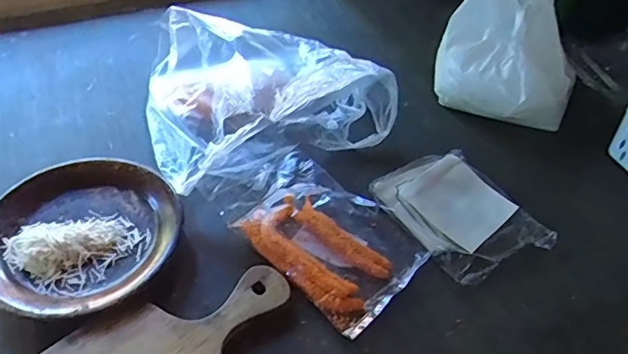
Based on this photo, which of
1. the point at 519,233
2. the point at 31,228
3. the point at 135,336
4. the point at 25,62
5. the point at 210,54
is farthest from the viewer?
the point at 25,62

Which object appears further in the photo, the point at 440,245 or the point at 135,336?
the point at 440,245

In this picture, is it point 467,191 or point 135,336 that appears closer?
point 135,336

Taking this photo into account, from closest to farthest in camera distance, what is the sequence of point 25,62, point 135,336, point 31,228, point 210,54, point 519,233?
1. point 135,336
2. point 31,228
3. point 519,233
4. point 210,54
5. point 25,62

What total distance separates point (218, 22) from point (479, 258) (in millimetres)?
428

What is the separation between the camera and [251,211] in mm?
548

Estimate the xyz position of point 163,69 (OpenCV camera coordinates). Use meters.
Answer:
(-0.196, -0.140, 0.675)

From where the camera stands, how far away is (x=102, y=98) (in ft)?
2.239

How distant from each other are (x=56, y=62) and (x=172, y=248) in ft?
1.303

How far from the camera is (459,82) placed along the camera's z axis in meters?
0.693

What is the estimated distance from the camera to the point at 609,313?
0.531 m

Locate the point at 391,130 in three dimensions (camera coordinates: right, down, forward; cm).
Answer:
(9.7, -5.8, 65.1)

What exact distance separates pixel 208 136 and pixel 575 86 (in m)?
0.475

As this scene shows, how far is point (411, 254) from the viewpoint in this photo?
1.817 feet

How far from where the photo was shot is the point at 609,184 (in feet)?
2.156

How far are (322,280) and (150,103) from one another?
33.0 cm

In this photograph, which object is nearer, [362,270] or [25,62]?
[362,270]

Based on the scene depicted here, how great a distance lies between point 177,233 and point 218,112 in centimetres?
15.4

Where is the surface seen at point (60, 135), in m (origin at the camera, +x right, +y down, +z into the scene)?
(-0.305, -0.050, 0.626)

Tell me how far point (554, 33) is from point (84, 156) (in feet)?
1.948

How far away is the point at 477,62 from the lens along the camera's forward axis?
0.706 m

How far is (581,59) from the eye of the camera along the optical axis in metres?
0.826

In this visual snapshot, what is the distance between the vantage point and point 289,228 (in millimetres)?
535
